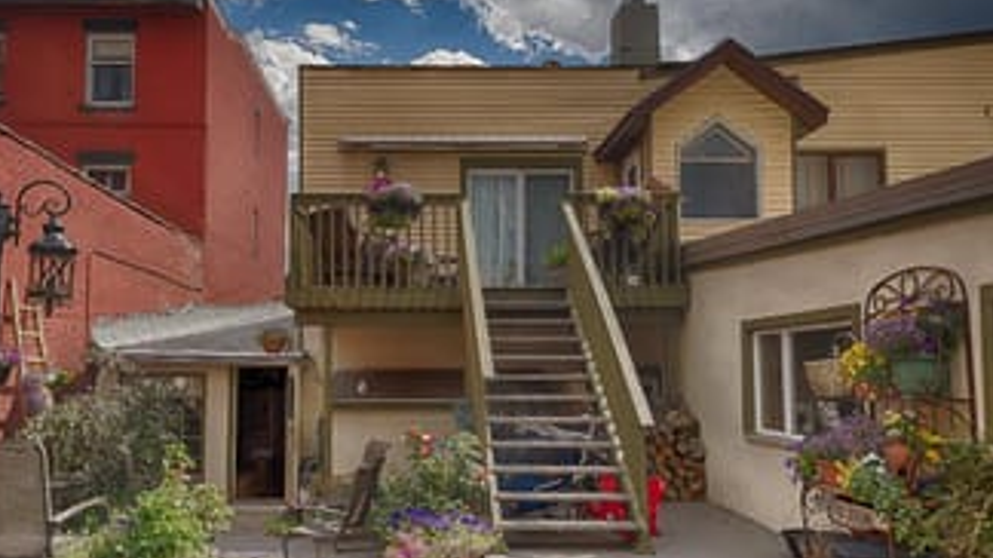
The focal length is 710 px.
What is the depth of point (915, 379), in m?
4.664
